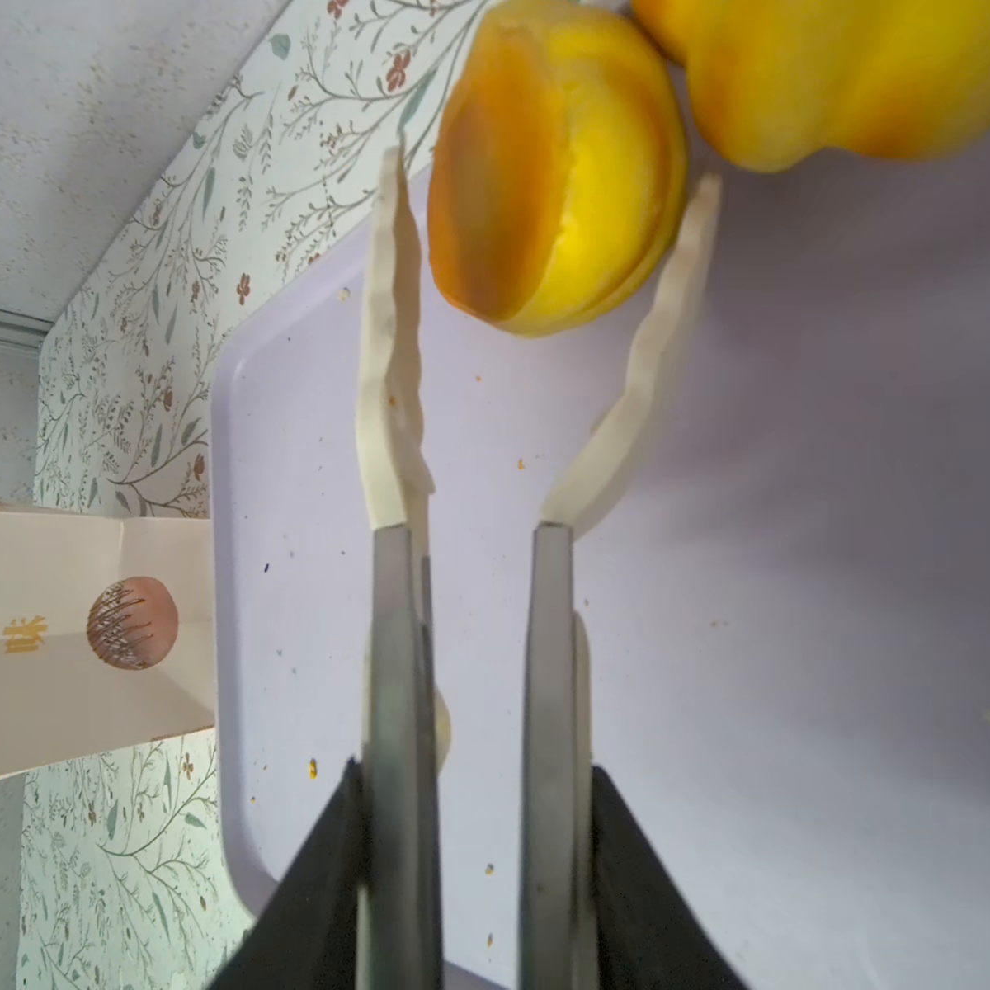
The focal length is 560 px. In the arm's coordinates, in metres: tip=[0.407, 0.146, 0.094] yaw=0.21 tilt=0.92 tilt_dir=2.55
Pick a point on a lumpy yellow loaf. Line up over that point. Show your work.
Lumpy yellow loaf: at (874, 68)
Spot straight below the gripper: (656, 715)
Error right in the picture ~ 0.063 m
Error up in the picture ~ 0.106 m
Picture right, in the arm's axes = (cos(yaw), sin(yaw)) = (cos(0.21), sin(0.21)) = (0.978, 0.208)
Picture up, in the arm's axes = (-sin(yaw), cos(yaw)) = (-0.208, 0.978)
Move = error right * picture right + error up * picture up = 0.063 * (0.978, 0.208) + 0.106 * (-0.208, 0.978) = (0.040, 0.117) m
New position = tip + move = (0.407, 0.146) + (0.040, 0.117) = (0.447, 0.263) m
Length of the move = sqrt(0.040**2 + 0.117**2) = 0.124 m
Already lined up (within 0.02 m)? 0.124 >= 0.02, so no
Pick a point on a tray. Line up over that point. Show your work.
Tray: at (893, 514)
Spot straight below the gripper: (656, 715)
Error right in the picture ~ 0.055 m
Error up in the picture ~ 0.048 m
Picture right, in the arm's axes = (cos(yaw), sin(yaw)) = (cos(0.21), sin(0.21)) = (0.978, 0.208)
Picture up, in the arm's axes = (-sin(yaw), cos(yaw)) = (-0.208, 0.978)
Move = error right * picture right + error up * picture up = 0.055 * (0.978, 0.208) + 0.048 * (-0.208, 0.978) = (0.044, 0.058) m
New position = tip + move = (0.407, 0.146) + (0.044, 0.058) = (0.451, 0.204) m
Length of the move = sqrt(0.044**2 + 0.058**2) = 0.073 m
Already lined up (within 0.02 m)? 0.073 >= 0.02, so no
